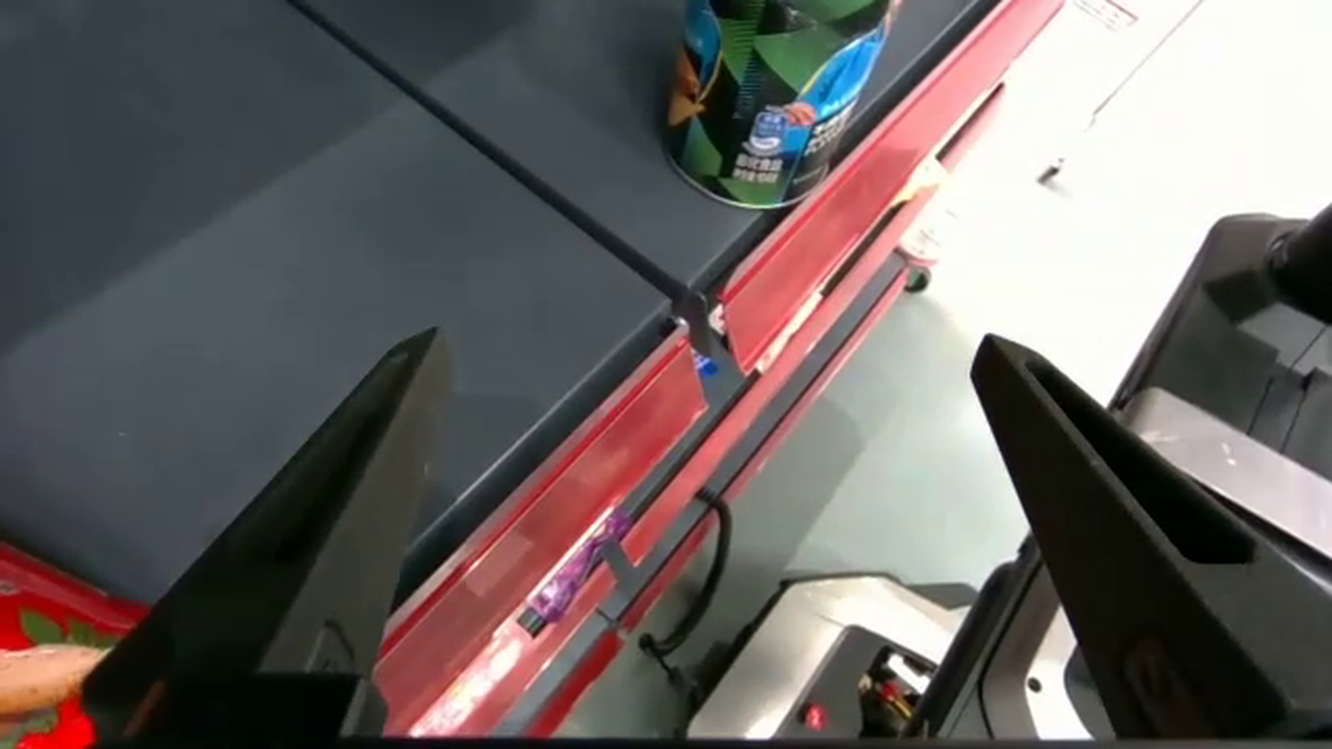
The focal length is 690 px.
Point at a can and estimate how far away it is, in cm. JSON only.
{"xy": [775, 61], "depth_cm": 21.1}
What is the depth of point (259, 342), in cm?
21.6
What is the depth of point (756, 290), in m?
0.27
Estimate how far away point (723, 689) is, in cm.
88.3
